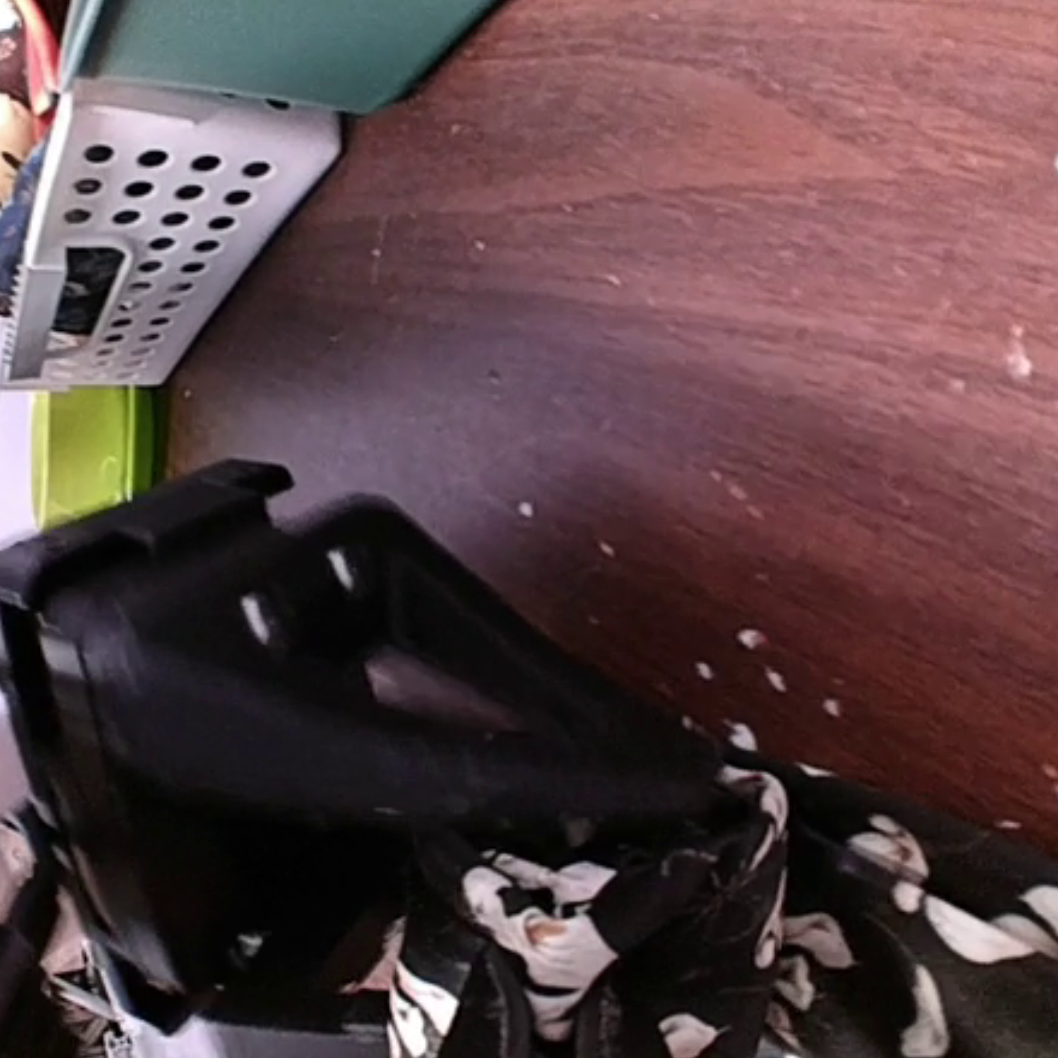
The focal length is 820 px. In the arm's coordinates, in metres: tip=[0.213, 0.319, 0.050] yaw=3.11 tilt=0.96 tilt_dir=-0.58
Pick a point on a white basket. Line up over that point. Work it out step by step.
White basket: pixel (181, 181)
Spot straight below the gripper: (745, 897)
Error right in the image ≈ -0.143 m
Error up in the image ≈ 0.162 m
Image right, in the arm's axes = (cos(yaw), sin(yaw)) = (cos(3.11), sin(3.11)) = (-1.000, 0.032)
Image up, in the arm's axes = (-sin(yaw), cos(yaw)) = (-0.032, -1.000)
Move = error right × image right + error up × image up = -0.143 × (-1.000, 0.032) + 0.162 × (-0.032, -1.000) = (0.138, -0.167) m
New position = tip + move = (0.213, 0.319) + (0.138, -0.167) = (0.351, 0.152) m
Distance to move = √(0.138² + (-0.167)²) = 0.217 m
Lined up to begin with (within 0.02 m)? 0.217 ≥ 0.02, so no
